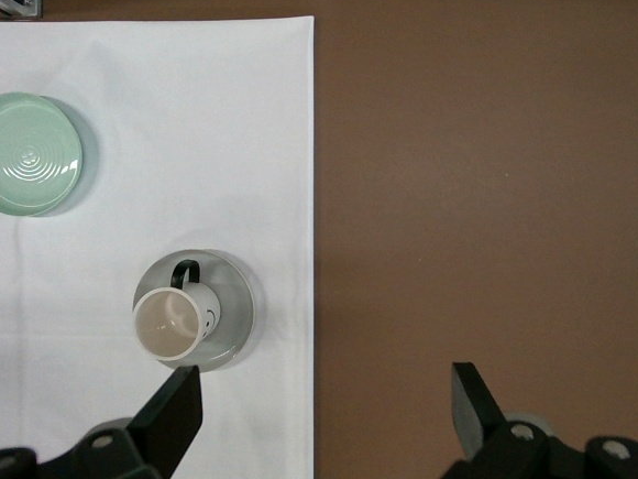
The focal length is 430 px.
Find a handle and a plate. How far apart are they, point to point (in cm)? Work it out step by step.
Handle: pixel (187, 264), depth ≈ 60.5 cm
Plate: pixel (40, 142), depth ≈ 64.7 cm
Gap across the image ≈ 30.5 cm
Depth gap = 64.7 − 60.5 = 4.2 cm
Total distance = √(gap across the image² + depth gap²) = √(30.5² + 4.2²) = 30.8 cm
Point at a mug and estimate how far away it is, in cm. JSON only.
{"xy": [174, 316], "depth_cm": 63.8}
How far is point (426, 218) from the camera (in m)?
0.627
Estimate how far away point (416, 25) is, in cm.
62.4
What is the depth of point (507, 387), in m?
0.624
